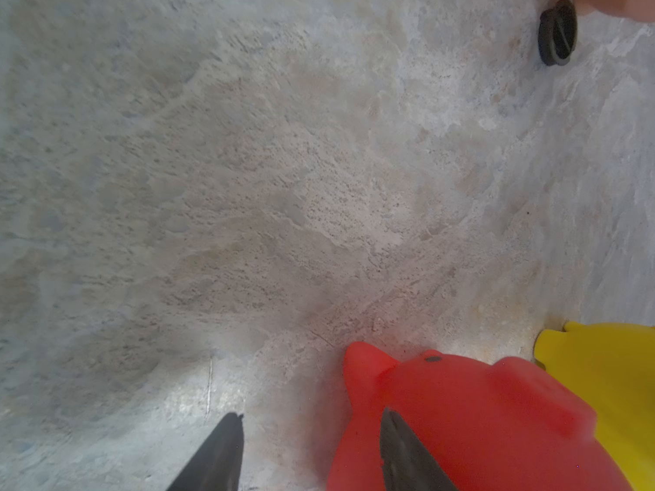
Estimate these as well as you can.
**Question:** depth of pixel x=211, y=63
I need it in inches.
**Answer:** I'd say 3.9 in.

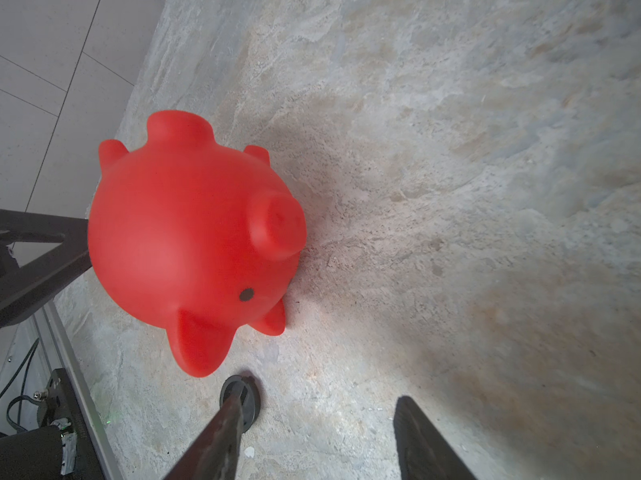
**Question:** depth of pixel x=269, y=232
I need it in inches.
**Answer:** I'd say 4.7 in.

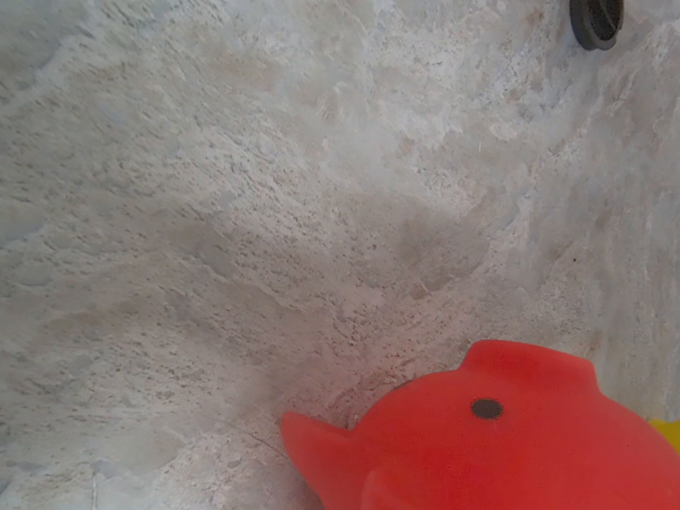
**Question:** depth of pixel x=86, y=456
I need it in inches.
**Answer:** I'd say 4.5 in.

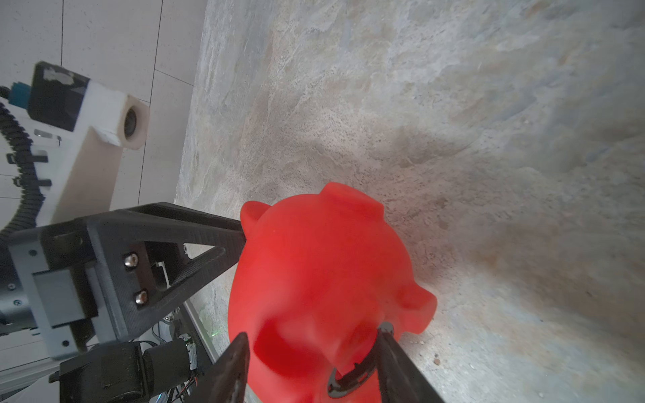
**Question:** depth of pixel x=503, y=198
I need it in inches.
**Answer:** I'd say 5.0 in.

